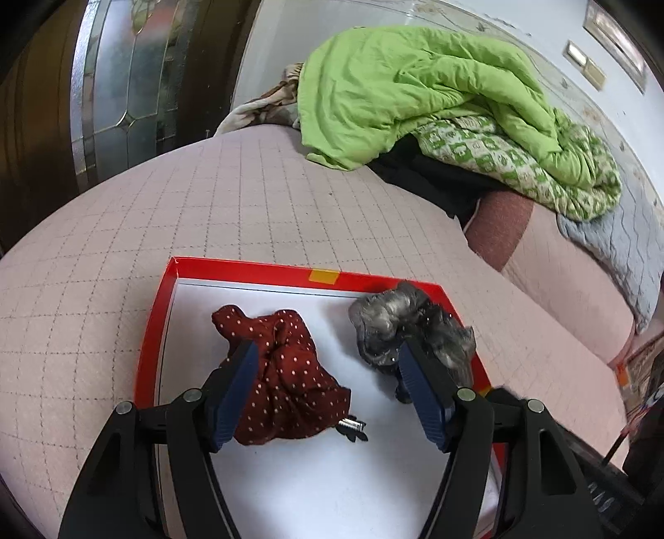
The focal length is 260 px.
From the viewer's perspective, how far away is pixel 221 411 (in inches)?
2.62

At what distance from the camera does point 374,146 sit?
424 mm

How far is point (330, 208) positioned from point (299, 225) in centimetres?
7.1

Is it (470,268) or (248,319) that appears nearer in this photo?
(248,319)

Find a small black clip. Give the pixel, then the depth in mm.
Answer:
(352, 427), 149 mm

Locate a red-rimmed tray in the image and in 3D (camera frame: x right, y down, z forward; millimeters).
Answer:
(257, 268), at (-58, -6, 195)

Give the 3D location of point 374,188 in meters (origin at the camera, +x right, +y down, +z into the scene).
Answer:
(0.079, -0.156, 0.426)

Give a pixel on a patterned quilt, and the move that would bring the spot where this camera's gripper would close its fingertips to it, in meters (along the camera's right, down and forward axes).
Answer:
[518,161], offset (0.386, -0.270, 0.245)

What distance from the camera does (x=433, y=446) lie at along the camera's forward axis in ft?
0.51

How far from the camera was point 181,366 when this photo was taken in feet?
0.46

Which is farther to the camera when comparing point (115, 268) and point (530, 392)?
point (530, 392)

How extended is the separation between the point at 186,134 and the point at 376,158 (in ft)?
2.09

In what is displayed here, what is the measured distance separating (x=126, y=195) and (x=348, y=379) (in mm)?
334

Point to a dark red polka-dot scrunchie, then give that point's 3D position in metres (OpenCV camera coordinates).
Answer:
(286, 377), at (-0.024, 0.055, 0.132)

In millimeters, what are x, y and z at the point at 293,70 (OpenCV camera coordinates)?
(-85, -472, 438)

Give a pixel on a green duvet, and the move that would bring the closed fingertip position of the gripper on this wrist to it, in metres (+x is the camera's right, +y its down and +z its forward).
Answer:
[414, 91], offset (0.158, -0.384, 0.236)

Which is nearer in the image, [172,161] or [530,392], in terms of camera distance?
[530,392]

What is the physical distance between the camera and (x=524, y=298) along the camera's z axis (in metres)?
0.42

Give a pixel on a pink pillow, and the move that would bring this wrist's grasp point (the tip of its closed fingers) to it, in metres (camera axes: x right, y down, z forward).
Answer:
(502, 227), offset (0.363, -0.139, 0.311)

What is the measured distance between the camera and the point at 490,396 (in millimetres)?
109

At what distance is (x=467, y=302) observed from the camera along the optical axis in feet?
1.05

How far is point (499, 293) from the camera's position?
0.38 meters

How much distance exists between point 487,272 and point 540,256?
17.0cm
